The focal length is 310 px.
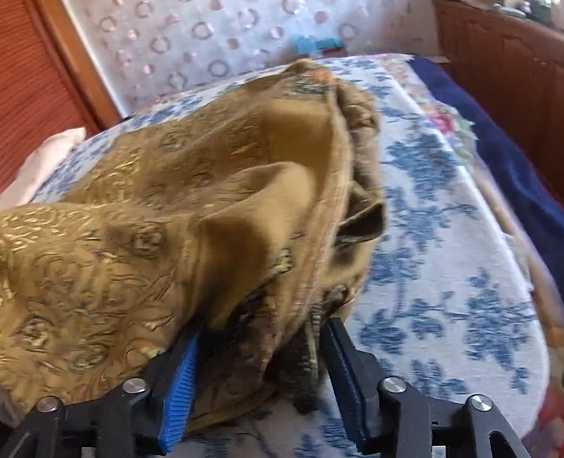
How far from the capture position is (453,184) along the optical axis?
16.6 cm

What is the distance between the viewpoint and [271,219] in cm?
9.4

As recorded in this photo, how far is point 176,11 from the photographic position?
1.594 meters

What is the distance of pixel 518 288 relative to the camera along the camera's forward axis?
0.368 ft

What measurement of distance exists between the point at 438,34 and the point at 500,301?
2.242 meters

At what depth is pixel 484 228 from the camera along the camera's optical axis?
14.0 cm

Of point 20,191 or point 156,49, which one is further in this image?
point 156,49

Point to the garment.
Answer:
(150, 239)

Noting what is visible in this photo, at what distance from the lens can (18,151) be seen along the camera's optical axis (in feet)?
2.606

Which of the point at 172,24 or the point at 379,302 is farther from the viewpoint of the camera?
the point at 172,24

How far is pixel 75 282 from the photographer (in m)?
0.115

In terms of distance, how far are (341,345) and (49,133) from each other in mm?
1380

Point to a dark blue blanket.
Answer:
(532, 199)

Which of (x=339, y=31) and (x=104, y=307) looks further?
(x=339, y=31)

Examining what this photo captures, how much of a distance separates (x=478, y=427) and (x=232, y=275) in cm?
8.6

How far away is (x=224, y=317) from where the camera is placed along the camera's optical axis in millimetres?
96

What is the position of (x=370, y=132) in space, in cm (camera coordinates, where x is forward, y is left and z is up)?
(17.9, -5.5, 6.0)

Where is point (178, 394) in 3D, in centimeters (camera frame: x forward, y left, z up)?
(6.9, 2.7, -4.4)

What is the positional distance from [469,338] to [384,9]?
2131 mm
